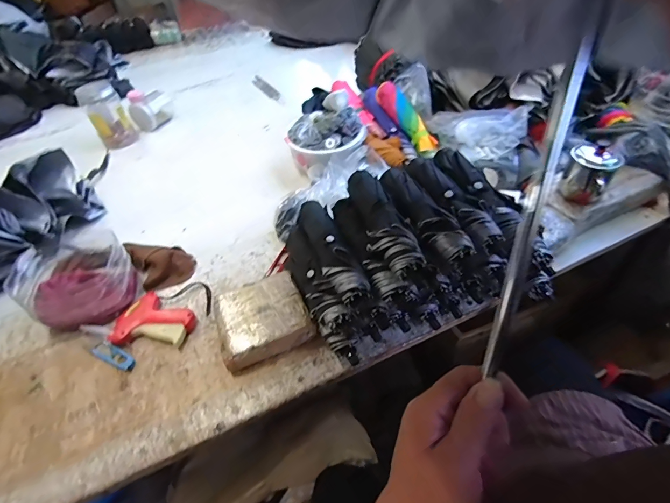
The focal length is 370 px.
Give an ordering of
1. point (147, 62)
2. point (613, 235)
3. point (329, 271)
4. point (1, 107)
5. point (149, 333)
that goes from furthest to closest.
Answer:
point (147, 62) → point (1, 107) → point (613, 235) → point (149, 333) → point (329, 271)

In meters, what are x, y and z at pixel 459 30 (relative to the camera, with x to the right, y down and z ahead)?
(0.167, -0.295, 0.492)

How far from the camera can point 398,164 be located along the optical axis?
0.816m

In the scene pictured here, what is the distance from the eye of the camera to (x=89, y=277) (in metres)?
0.654

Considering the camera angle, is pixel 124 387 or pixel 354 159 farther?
pixel 354 159

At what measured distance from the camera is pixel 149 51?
5.687 ft

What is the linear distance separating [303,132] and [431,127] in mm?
307

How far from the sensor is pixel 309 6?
0.474 metres

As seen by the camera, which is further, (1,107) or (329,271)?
(1,107)

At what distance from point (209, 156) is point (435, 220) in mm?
779

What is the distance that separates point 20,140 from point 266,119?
802 mm

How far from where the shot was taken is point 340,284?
502 millimetres

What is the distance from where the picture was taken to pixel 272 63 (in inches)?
59.03

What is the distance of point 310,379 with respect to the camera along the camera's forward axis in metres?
0.536

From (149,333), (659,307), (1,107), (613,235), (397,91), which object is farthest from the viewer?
(1,107)

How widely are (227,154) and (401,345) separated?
2.439 feet

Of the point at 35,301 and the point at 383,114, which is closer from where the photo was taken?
the point at 35,301

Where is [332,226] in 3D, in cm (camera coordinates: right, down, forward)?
(-0.4, -3.7, 55.9)

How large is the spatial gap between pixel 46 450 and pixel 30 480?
0.116ft

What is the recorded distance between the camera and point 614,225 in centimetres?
74.0

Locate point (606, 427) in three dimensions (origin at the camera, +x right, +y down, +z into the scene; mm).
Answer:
(360, 234, 473)

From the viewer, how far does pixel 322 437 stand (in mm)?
796

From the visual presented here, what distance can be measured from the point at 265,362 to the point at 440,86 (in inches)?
29.56
